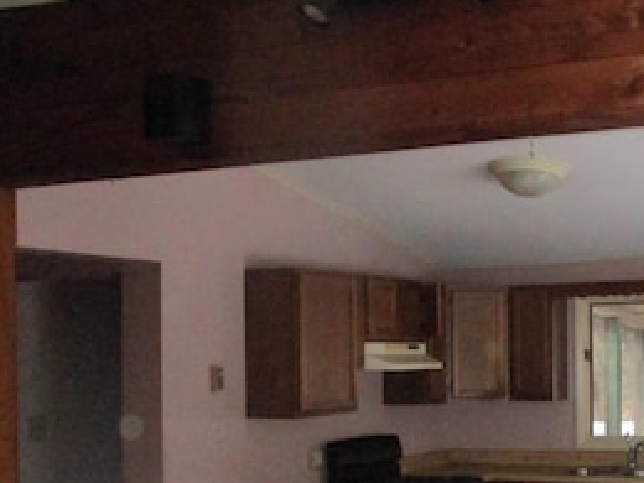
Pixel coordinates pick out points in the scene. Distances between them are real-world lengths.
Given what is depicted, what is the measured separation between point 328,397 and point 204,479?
0.75 meters

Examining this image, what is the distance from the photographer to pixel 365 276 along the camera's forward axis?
5.72 m

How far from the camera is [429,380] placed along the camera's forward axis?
6324mm

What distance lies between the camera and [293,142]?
299 cm

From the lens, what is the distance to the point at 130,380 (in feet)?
16.0

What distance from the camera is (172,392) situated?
4828 mm

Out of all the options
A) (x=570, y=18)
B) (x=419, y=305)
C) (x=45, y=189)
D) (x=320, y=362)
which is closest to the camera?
(x=570, y=18)

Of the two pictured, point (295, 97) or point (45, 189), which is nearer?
point (295, 97)

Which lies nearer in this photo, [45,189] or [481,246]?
[45,189]

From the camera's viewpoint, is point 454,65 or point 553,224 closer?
point 454,65

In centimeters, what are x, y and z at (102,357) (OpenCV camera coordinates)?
(-118, 66, 589)

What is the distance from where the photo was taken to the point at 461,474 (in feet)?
20.9

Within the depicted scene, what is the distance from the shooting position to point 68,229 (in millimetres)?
4466

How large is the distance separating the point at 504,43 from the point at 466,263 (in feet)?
14.3

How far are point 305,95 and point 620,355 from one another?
4648 millimetres

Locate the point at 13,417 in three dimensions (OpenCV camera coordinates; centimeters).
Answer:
(-110, 65, 393)

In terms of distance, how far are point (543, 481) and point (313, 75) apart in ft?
12.5

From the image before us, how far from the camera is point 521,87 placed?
2610 millimetres

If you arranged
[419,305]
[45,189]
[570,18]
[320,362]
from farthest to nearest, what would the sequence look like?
[419,305] > [320,362] > [45,189] > [570,18]

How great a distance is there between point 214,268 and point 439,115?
262cm

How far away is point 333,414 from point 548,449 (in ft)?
5.90

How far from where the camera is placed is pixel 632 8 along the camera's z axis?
2464 mm

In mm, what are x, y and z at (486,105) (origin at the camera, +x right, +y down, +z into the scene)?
(428, -351, 2662)
